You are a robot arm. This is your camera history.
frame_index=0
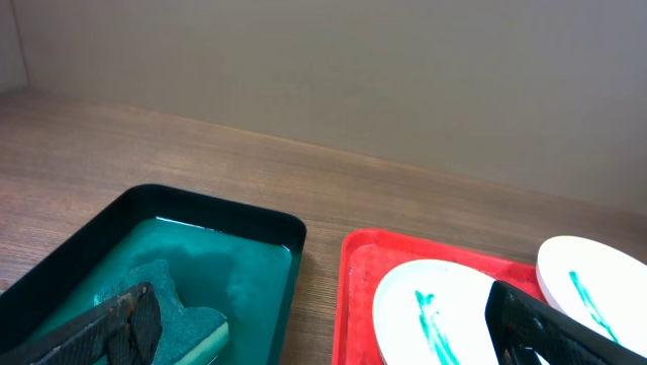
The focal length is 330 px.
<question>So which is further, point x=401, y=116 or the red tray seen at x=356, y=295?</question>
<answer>Point x=401, y=116 lies farther out.</answer>
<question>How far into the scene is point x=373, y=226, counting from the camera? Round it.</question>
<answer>It's roughly 0.43 m from the lens.</answer>
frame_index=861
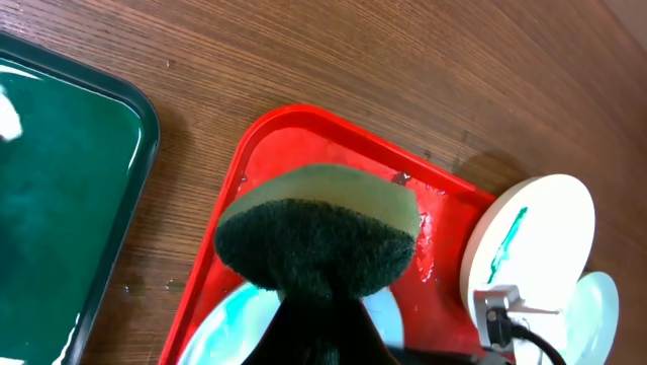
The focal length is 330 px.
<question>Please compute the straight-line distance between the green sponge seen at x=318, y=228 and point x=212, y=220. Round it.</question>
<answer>Roughly 0.15 m in a straight line.</answer>
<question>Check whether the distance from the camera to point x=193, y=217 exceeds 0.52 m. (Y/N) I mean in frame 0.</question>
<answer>N</answer>
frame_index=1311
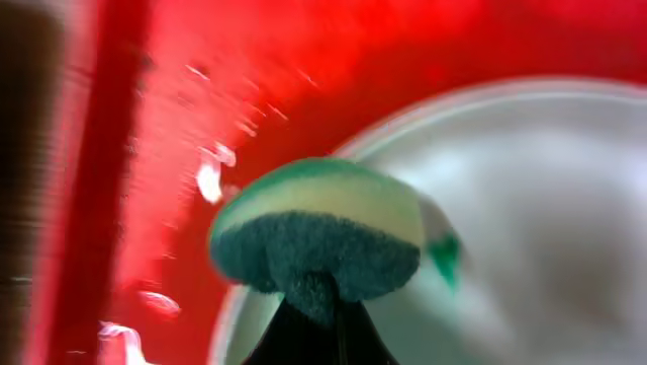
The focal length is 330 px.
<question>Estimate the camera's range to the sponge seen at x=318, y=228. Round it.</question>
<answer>I'd estimate 0.08 m.</answer>
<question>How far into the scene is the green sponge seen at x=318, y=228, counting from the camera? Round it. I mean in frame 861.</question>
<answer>0.08 m, roughly.</answer>
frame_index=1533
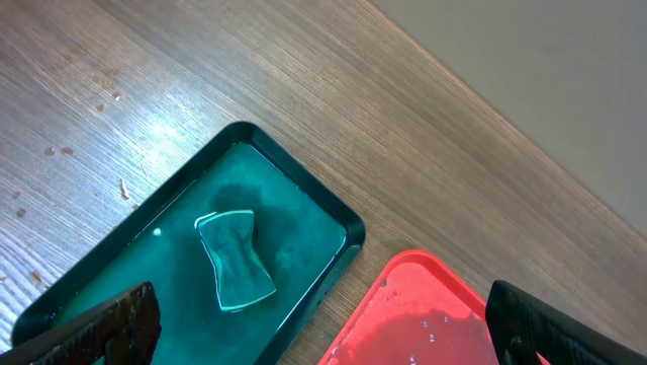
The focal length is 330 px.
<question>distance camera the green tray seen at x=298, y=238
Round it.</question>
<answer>Roughly 0.36 m from the viewpoint.</answer>
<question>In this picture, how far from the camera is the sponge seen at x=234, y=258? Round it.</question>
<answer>Looks like 0.31 m.</answer>
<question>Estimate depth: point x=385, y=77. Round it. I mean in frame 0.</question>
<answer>It's 0.56 m away.</answer>
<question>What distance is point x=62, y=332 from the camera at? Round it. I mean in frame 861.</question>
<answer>Its depth is about 0.19 m.</answer>
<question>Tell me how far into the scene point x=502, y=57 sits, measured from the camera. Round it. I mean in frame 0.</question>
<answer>It's roughly 0.53 m from the lens.</answer>
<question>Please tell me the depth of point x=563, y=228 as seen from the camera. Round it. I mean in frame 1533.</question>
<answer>0.47 m, roughly.</answer>
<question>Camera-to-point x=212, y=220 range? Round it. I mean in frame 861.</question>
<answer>0.21 m or so.</answer>
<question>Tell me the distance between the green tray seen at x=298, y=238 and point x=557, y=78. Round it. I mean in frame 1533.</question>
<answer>Approximately 0.38 m.</answer>
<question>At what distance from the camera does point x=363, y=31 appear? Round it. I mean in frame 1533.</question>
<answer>I'd estimate 0.47 m.</answer>
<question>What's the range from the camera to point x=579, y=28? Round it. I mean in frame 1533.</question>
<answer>Maybe 0.35 m.</answer>
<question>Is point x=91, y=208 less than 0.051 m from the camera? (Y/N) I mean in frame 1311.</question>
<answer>N</answer>
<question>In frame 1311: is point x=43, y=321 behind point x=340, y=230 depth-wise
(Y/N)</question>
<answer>Y</answer>
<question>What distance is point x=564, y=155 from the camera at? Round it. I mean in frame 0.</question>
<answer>Point x=564, y=155 sits about 0.62 m away.</answer>
